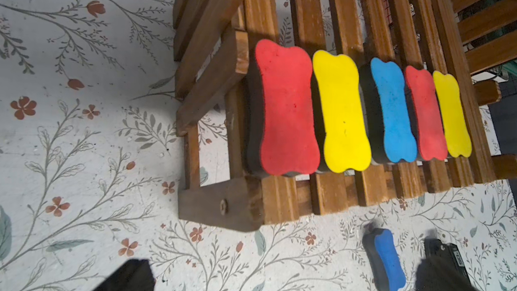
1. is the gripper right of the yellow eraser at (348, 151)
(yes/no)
no
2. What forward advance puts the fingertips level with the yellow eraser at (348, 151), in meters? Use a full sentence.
The forward distance from the fingertips along the approach axis to the yellow eraser at (348, 151) is 0.076 meters.
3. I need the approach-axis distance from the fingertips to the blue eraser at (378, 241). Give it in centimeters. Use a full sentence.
Ignoring sideways offset, the blue eraser at (378, 241) is ahead of the fingertips along the gripper's axis by 18.3 centimeters.
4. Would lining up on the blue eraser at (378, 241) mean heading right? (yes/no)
yes
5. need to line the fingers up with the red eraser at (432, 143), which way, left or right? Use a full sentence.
The side of the gripper that the red eraser at (432, 143) is on is the right.
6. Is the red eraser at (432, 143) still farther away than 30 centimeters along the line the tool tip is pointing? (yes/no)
no
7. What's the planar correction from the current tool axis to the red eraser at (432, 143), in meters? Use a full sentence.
To line the gripper up with the red eraser at (432, 143) in its own frame, it should move 0.113 meters right and 0.025 meters down.
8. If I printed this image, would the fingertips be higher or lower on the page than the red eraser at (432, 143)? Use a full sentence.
In the image, the fingertips appear lower than the red eraser at (432, 143).
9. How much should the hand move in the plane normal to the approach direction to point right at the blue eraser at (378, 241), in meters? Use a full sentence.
In the tool frame, pointing the fingers straight at the blue eraser at (378, 241) calls for a shift of 0.124 meters right and 0.203 meters down.
